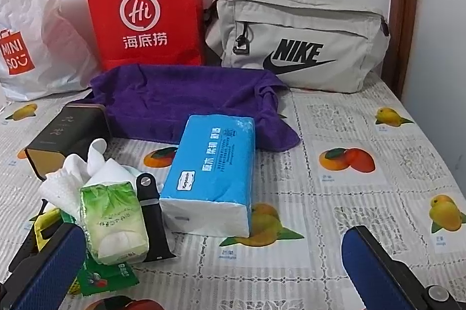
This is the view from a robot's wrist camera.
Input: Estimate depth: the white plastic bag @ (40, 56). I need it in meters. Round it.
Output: 0.54 meters
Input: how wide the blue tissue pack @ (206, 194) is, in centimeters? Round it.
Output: 9 centimeters
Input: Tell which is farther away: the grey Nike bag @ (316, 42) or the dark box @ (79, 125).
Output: the grey Nike bag
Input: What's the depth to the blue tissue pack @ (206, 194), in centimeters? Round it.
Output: 29 centimeters
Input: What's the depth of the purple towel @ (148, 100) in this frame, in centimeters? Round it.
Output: 56 centimeters
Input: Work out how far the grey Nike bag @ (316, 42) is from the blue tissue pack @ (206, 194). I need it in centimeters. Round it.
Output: 39 centimeters
